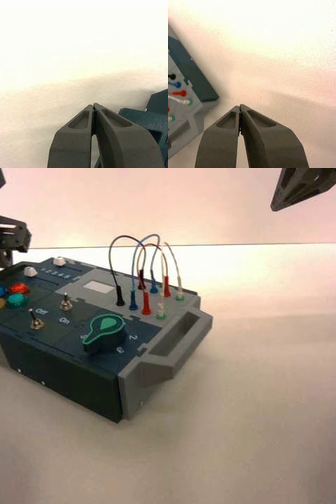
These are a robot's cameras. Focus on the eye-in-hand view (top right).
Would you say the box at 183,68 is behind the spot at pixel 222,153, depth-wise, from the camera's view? yes
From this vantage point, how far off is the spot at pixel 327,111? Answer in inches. That's 12.2 in.
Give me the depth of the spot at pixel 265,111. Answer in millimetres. Approximately 337 mm.
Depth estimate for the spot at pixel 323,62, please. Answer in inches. It's about 12.4 in away.
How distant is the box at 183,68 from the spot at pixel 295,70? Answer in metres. My estimate is 0.233 m.
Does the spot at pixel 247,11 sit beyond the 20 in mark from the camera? no
